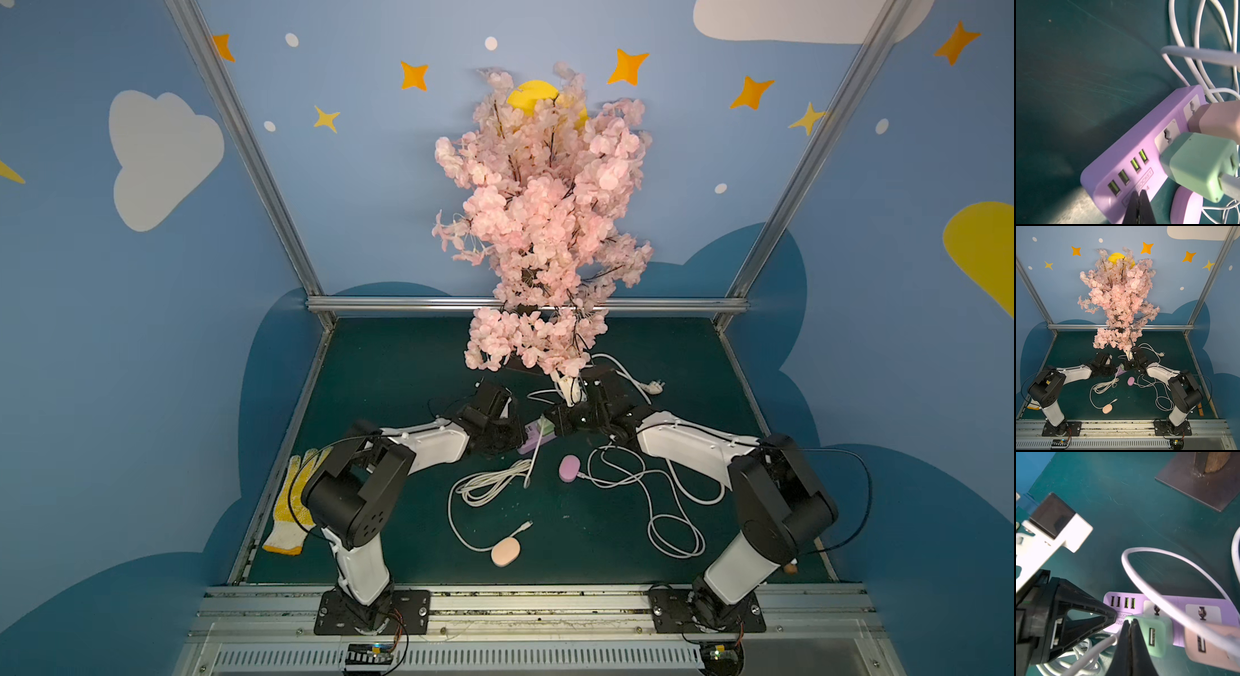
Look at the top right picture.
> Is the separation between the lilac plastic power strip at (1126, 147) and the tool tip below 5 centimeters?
yes
